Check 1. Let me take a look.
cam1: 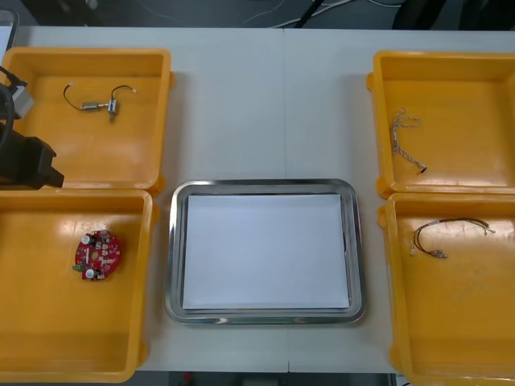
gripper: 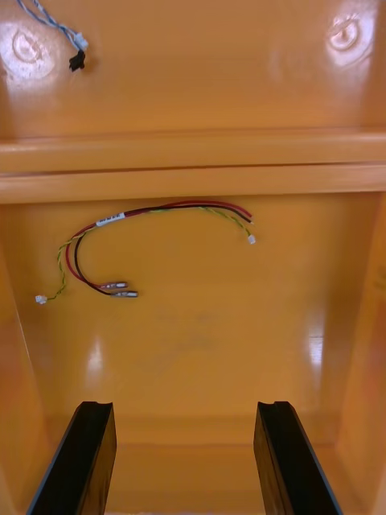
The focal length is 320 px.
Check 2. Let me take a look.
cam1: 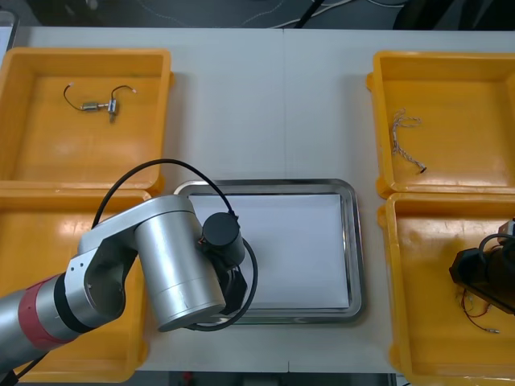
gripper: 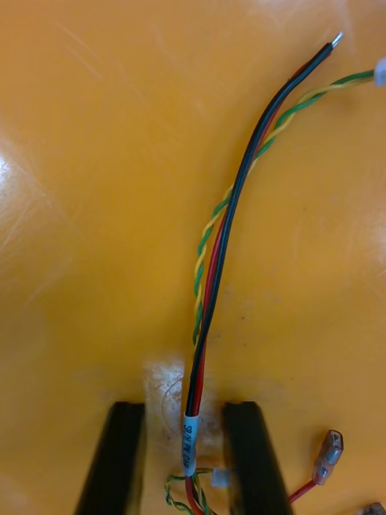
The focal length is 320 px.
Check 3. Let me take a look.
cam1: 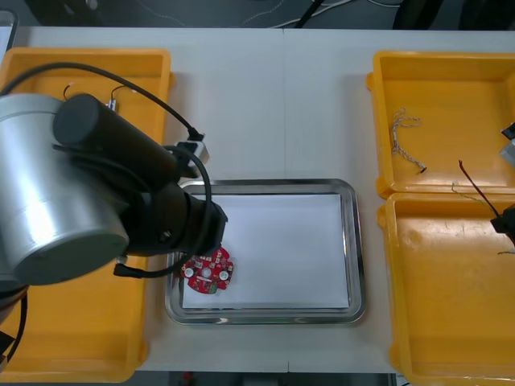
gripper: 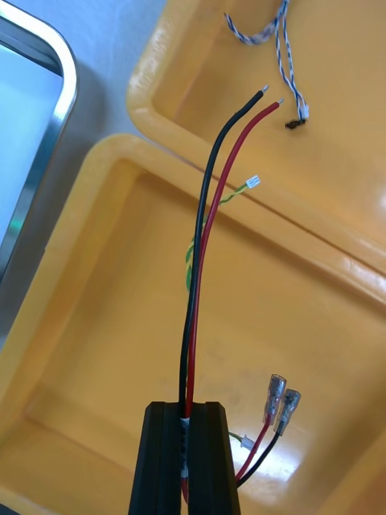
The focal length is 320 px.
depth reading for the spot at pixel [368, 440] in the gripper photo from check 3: 29.0 centimetres.
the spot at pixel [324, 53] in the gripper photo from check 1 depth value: 20.8 centimetres.
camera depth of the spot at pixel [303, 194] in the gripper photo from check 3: 25.1 centimetres.
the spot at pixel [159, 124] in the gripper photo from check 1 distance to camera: 22.5 centimetres.
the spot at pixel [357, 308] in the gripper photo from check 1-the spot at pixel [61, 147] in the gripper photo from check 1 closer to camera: The spot at pixel [61, 147] in the gripper photo from check 1.
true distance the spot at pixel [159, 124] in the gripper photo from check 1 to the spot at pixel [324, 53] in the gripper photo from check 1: 11.9 centimetres.
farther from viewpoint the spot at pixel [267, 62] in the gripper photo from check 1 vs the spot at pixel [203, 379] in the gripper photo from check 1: The spot at pixel [203, 379] in the gripper photo from check 1.
